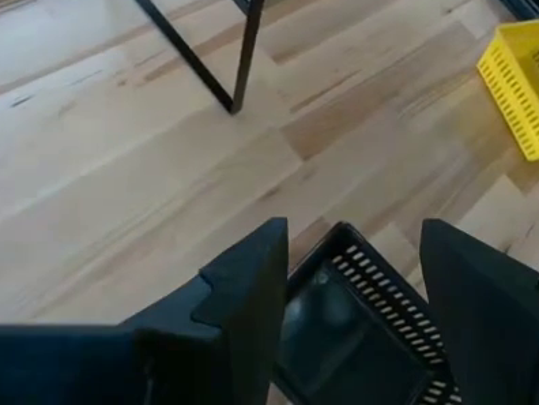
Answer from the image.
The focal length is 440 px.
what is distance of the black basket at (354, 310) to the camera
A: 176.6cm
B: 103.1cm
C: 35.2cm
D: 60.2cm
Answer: C
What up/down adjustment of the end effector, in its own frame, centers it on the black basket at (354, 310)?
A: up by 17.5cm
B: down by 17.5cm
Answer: B
